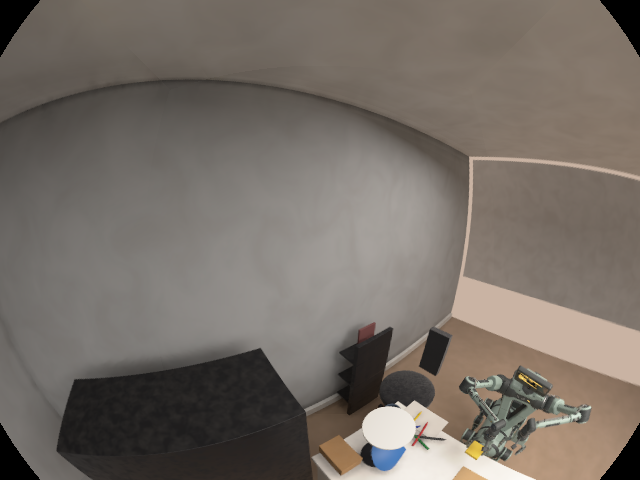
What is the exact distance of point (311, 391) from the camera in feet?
5.698

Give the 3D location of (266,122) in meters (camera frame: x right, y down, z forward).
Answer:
(-0.305, -0.670, 1.121)

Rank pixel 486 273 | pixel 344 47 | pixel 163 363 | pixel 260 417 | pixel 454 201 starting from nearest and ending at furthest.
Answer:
pixel 260 417
pixel 344 47
pixel 163 363
pixel 454 201
pixel 486 273

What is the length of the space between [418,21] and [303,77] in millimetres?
707

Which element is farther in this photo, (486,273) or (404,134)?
(486,273)

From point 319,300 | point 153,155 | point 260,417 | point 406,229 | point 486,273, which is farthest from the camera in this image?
point 486,273

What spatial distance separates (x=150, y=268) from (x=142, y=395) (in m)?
0.636

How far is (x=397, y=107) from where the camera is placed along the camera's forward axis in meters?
1.380

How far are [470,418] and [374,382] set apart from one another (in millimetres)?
1165

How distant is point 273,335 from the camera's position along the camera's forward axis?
140.6 centimetres

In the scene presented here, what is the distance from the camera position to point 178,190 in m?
0.940

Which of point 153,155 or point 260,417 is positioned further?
point 153,155

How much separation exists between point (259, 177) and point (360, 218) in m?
0.819

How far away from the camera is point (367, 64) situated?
0.834 meters

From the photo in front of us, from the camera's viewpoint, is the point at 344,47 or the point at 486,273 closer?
the point at 344,47

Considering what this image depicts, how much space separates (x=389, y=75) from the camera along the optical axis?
0.921 m

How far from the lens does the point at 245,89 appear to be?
100.4cm

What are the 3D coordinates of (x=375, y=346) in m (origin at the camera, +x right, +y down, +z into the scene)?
(0.443, 0.850, 1.597)

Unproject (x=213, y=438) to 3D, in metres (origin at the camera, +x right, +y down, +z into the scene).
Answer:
(-0.364, 0.678, 0.478)

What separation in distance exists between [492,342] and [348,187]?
3.189m

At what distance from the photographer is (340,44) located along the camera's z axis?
0.679 meters

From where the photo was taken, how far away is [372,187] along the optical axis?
1662mm

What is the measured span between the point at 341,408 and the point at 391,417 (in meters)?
1.363
